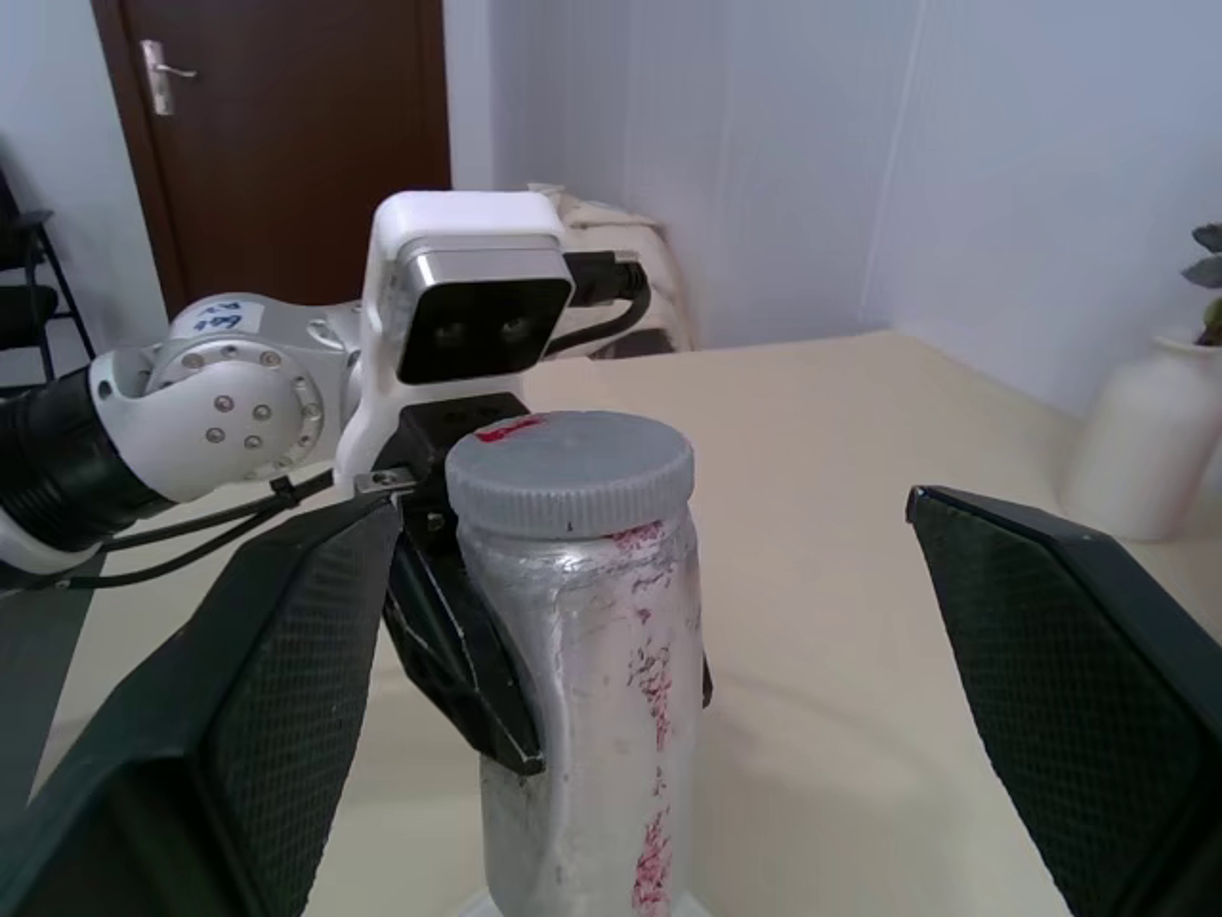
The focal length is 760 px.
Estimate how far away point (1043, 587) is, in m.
0.073
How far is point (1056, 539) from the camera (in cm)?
7.5
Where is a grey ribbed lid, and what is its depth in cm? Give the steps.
Location: (631, 486)
Edge pixels: (447, 480), (693, 471)
Span in the image = sqrt((693 - 447)^2 + (480 - 471)^2) = 246 px
Physical span: about 4.7 cm
Depth = focal length * physical span / span in the image = 760 * 4.7 / 246 = 14.5 cm
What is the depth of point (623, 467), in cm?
13.9
